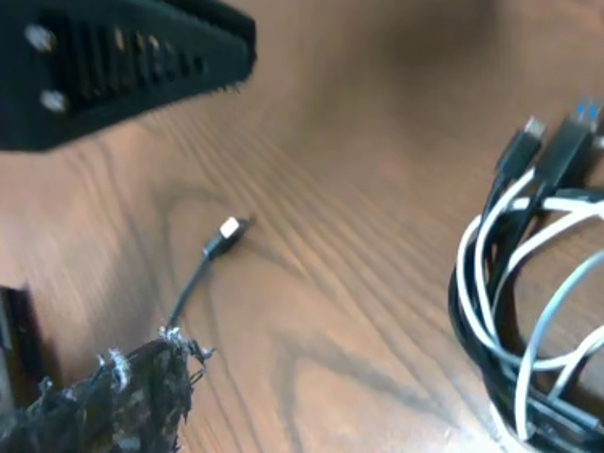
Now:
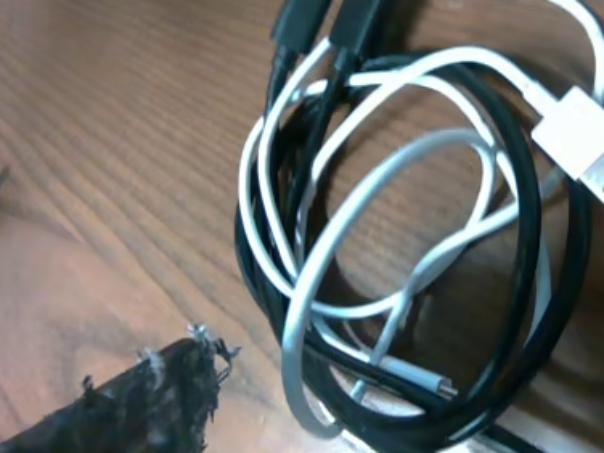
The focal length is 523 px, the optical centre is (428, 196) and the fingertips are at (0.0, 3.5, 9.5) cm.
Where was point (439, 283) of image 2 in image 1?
[595, 353]
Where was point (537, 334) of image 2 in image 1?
out of view
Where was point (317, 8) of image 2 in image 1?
[530, 152]
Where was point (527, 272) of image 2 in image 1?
out of view
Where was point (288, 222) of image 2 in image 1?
[490, 296]
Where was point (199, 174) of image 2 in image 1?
[414, 248]
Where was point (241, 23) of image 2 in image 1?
[458, 145]
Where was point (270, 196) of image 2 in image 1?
[481, 275]
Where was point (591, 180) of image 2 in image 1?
out of view
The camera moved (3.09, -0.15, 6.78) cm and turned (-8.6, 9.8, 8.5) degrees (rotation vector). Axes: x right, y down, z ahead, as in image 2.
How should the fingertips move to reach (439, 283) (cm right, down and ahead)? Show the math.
In image 1: (595, 353)
Lens distortion: small
Corrected for the turn = (595, 353) rotated by (8.6, -9.8, -8.5) degrees = (512, 248)
Disparity in x = 512 - 439 = 73 px
Pixels from centre = 512 - 428 = 84 px
Depth = (focal length × move right - pixels from centre × move ahead) / disparity = (523 × 3.09 - 84 × 6.78) / 73 = (1616.07 - 569.52) / 73 = 1046.55 / 73 = 14.3 cm
Right of the camera = (x - centre x) × depth / focal length = (439 - 428) × 14.3 / 523 = 0.3 cm
Down from the camera = (y - centre y) × depth / focal length = (283 - 196) × 14.3 / 523 = 2.4 cm
From the fingertips = (right, down, depth) - fingertips = (0.3, 2.4, 14.3) - (0.0, 3.5, 9.5) = (0.3, -1.1, 4.8) cm
Between the fingers? no
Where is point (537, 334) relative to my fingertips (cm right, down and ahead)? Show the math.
In image 1: out of view, so can't triangulate
Depth by eye ≈ 10.7 cm
Right of the camera = (x - centre x) × depth / focal length = (537 - 428) × 10.7 / 523 = 2.2 cm
Down from the camera = (y - centre y) × depth / focal length = (334 - 196) × 10.7 / 523 = 2.8 cm
From the fingertips = (right, down, depth) - fingertips = (2.2, 2.8, 10.7) - (0.0, 3.5, 9.5) = (2.2, -0.7, 1.2) cm
Between the fingers? maybe
